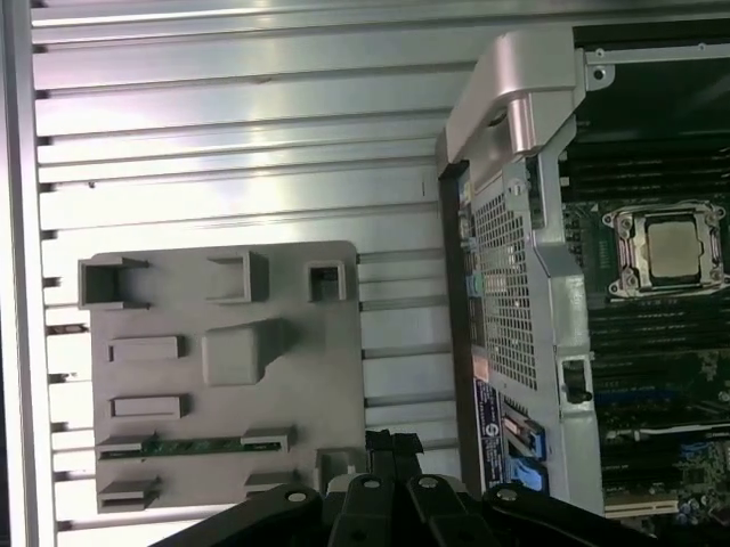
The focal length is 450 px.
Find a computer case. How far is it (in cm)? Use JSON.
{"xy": [502, 286], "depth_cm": 27.5}
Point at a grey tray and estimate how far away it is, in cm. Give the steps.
Position in the image: (309, 377)
Endpoints: (91, 383), (361, 369)
Size in pixels = √((361 - 91)² + (383 - 369)²) = 270 px
Actual size ≈ 21.8 cm
Depth = focal length · actual size / size in pixels = 450 · 21.8 / 270 = 36.3 cm
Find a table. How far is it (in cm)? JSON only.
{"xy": [229, 127], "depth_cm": 37.9}
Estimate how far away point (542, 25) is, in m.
0.384
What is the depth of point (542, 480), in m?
0.227
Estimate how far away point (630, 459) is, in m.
0.355
